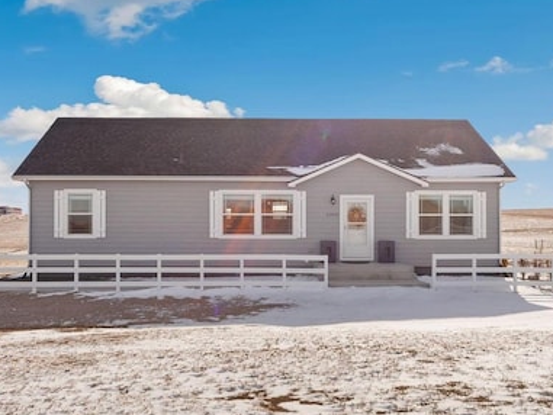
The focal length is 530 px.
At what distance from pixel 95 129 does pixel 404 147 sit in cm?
1302

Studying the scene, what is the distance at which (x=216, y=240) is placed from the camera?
64.6 feet

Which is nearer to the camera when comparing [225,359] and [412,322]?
[225,359]

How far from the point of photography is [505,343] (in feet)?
31.2

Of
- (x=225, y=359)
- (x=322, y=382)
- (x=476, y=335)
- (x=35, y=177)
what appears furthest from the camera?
(x=35, y=177)

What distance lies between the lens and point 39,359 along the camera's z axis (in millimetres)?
8520

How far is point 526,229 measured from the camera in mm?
68280

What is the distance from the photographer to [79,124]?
22806 mm

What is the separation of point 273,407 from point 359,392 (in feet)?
3.93

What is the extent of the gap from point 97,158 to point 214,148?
14.8 feet

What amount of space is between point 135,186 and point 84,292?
460 cm

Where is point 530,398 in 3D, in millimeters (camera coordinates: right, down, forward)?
(3060, 2304, 6346)

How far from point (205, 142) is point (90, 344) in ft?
43.7

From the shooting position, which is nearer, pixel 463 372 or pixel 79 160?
pixel 463 372

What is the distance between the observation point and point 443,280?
18.0m

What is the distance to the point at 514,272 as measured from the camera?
17.1 metres

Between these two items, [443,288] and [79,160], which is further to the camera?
[79,160]

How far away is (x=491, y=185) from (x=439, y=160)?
220 cm

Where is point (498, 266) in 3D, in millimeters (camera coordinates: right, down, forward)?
(8150, 2174, 19579)

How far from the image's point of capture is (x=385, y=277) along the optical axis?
1821 centimetres

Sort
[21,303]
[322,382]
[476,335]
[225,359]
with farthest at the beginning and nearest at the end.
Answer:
[21,303] > [476,335] > [225,359] > [322,382]

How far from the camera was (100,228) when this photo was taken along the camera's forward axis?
1940 centimetres

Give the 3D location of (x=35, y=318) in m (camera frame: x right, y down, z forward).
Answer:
(-5.90, 2.71, 12.63)
